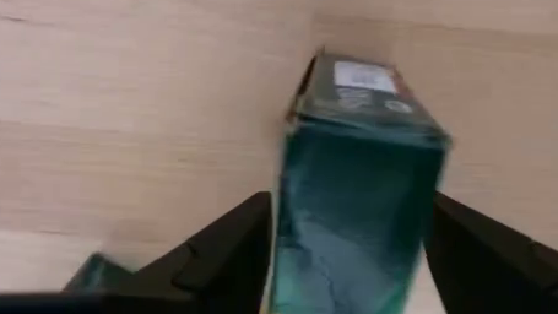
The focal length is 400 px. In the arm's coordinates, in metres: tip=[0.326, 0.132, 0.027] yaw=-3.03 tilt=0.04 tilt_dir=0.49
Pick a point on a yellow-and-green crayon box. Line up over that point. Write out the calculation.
Yellow-and-green crayon box: at (356, 216)
Going straight down, the gripper lands at: (351, 208)
Gap right in the picture ≈ -0.002 m
Gap up in the picture ≈ 0.019 m
Picture right, in the arm's axes = (cos(yaw), sin(yaw)) = (cos(-3.03), sin(-3.03)) = (-0.994, -0.111)
Picture up, in the arm's axes = (-sin(yaw), cos(yaw)) = (0.111, -0.994)
Move = gap right × picture right + gap up × picture up = -0.002 × (-0.994, -0.111) + 0.019 × (0.111, -0.994) = (0.004, -0.019) m
Target = tip + move = (0.326, 0.132) + (0.004, -0.019) = (0.330, 0.113) m
Distance to move = √(0.004² + (-0.019)²) = 0.019 m
Lined up to begin with (within 0.02 m)? 0.019 < 0.02, so yes
